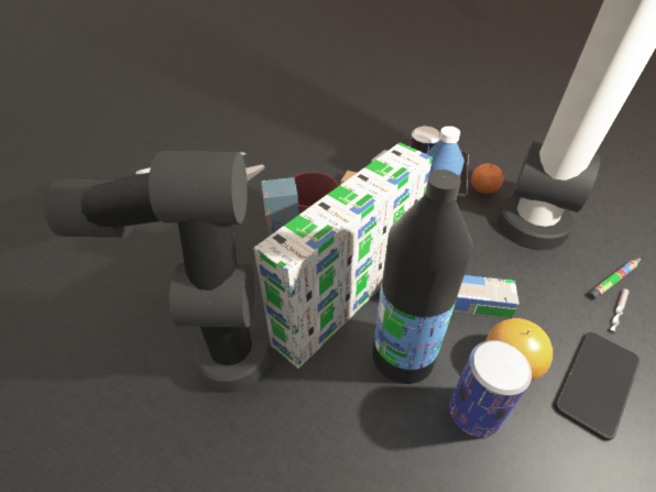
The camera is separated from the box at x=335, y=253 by 52.6 centimetres.
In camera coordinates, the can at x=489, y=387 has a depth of 46.4 centimetres.
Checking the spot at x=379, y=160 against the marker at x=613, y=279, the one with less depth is the spot at x=379, y=160.
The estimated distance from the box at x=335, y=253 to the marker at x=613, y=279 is 48.8 centimetres.
